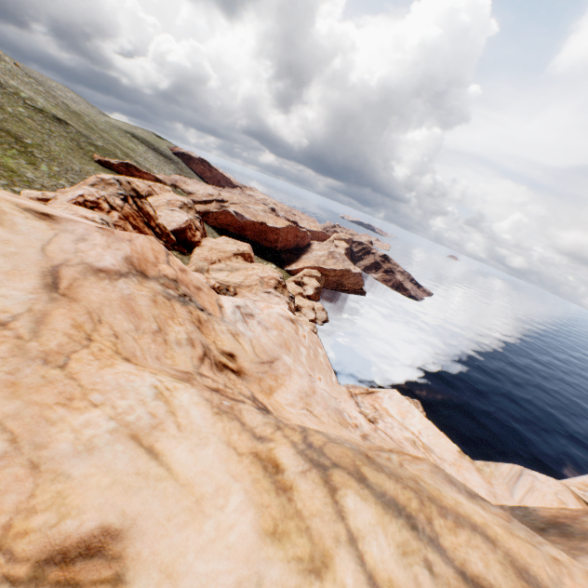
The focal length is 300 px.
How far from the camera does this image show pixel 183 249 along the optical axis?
52.6 metres

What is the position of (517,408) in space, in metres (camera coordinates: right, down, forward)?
(46.16, 23.78, 61.50)

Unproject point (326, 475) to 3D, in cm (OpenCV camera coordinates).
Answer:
(56, 317, 519)

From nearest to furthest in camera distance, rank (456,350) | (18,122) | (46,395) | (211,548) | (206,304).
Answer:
(211,548) → (46,395) → (206,304) → (18,122) → (456,350)

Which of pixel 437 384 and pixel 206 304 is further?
pixel 437 384

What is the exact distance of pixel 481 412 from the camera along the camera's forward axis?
54.9m

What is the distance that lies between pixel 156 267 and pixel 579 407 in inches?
4085

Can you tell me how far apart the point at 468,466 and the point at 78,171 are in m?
65.8

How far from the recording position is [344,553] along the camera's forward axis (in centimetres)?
403

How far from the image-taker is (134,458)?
4375 millimetres

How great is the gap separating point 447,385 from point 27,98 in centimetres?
10252

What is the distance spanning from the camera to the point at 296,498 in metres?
4.69

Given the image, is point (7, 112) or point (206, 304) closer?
point (206, 304)

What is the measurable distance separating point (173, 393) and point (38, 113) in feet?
267

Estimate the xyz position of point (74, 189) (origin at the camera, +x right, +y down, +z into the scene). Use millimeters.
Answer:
(-30645, -14588, 41587)

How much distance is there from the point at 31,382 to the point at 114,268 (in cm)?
392

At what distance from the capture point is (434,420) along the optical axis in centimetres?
4755

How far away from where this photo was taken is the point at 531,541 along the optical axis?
4.70m

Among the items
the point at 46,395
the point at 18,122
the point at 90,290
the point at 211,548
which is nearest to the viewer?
the point at 211,548

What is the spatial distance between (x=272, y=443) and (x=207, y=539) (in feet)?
6.50

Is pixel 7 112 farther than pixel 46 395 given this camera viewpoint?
Yes

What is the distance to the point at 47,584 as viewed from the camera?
2896 mm

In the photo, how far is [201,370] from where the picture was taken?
25.5ft
